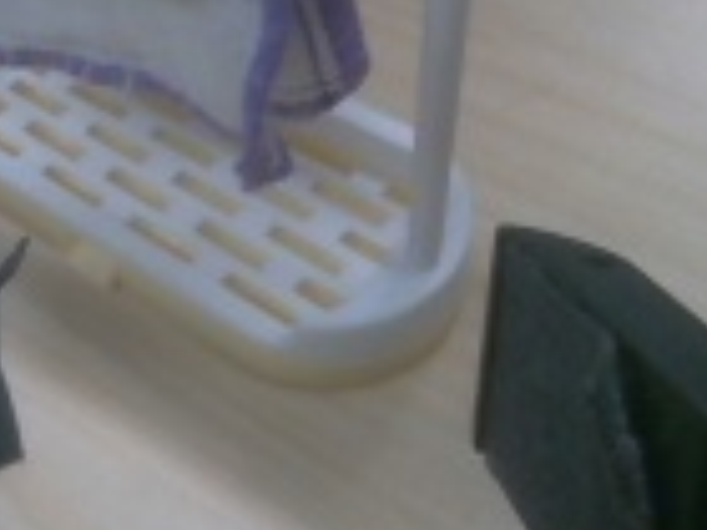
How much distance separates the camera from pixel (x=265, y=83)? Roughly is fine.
19 cm.
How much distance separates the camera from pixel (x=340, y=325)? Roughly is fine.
24 cm.
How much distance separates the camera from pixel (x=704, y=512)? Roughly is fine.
8 cm.
